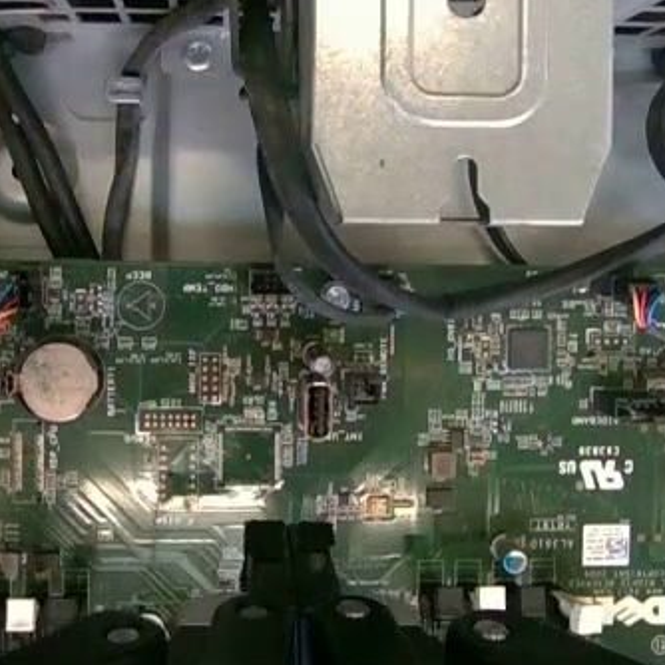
> Do you know how wide the coin cell battery is?
2.2 cm.
> Could you estimate how far the coin cell battery is from the camera?
a: 19.8 cm
b: 9.3 cm
c: 42.2 cm
d: 90.2 cm
a
> For this image, determine the depth of the grey metal drive cage.
a: 20.1 cm
b: 12.6 cm
b
